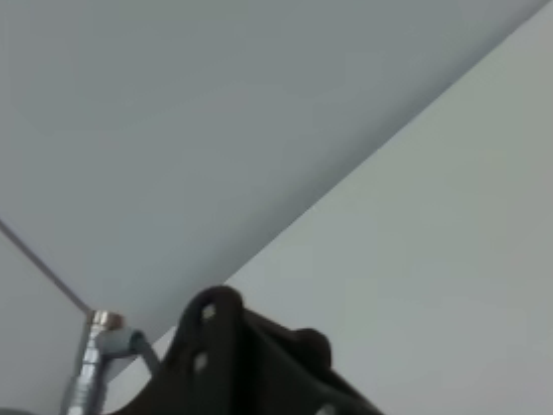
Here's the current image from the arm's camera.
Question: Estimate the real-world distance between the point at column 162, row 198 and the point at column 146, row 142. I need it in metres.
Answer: 0.037 m

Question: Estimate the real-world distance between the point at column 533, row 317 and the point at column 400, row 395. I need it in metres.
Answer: 0.070 m

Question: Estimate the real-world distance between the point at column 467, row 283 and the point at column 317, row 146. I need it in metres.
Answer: 0.173 m

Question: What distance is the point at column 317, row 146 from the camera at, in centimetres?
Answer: Roughly 72.5 cm from the viewpoint.

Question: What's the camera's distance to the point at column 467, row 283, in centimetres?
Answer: The camera is 58.2 cm from the point at column 467, row 283.

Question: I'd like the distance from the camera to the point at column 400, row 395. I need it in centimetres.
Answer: 56.0 cm or so.

